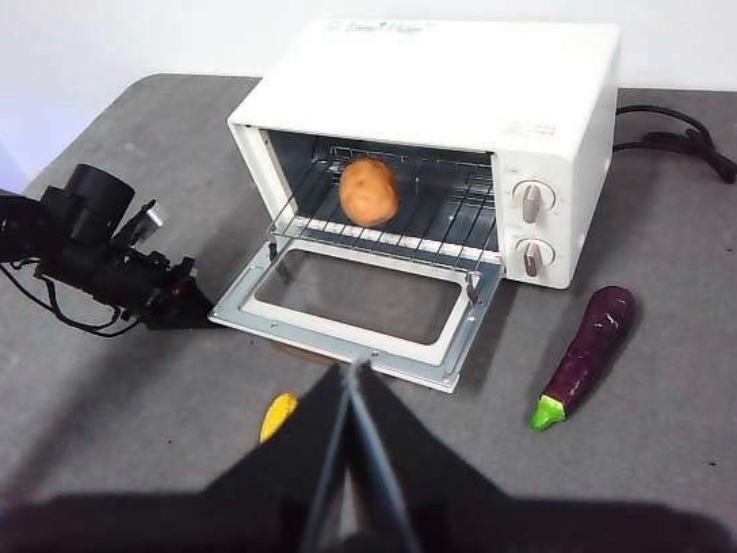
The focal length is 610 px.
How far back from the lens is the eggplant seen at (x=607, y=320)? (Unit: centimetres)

Roughly 57.4 cm

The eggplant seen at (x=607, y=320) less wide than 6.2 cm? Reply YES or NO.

YES

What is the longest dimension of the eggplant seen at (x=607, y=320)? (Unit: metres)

Roughly 0.150 m

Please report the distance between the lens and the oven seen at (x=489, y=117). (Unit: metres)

Roughly 0.552 m

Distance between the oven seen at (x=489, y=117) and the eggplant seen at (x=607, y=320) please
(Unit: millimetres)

Roughly 220 mm

